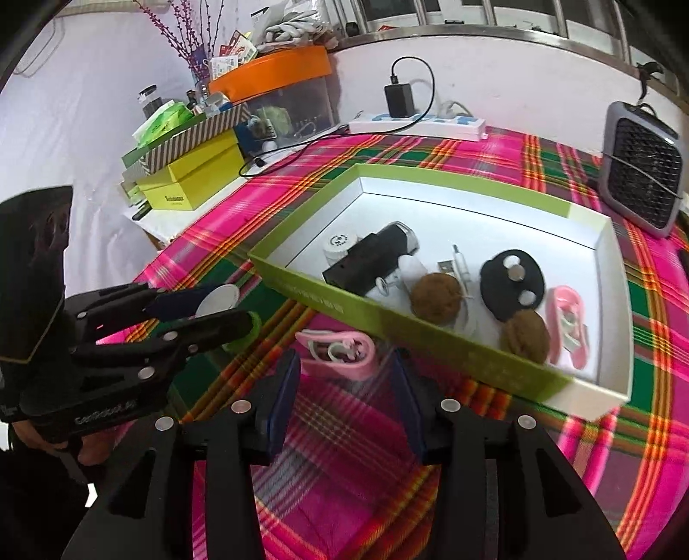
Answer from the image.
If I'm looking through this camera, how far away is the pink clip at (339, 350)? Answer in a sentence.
The camera is 0.139 m from the pink clip at (339, 350).
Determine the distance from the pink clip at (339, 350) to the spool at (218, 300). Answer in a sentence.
My estimate is 0.081 m.
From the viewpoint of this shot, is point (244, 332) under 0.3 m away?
Yes
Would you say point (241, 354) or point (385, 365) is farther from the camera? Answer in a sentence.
Point (241, 354) is the more distant one.
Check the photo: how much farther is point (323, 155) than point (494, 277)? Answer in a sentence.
Point (323, 155) is 0.255 m farther back.
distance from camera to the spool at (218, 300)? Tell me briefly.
0.151 m.
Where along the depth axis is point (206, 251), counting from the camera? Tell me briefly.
Looks like 0.277 m.
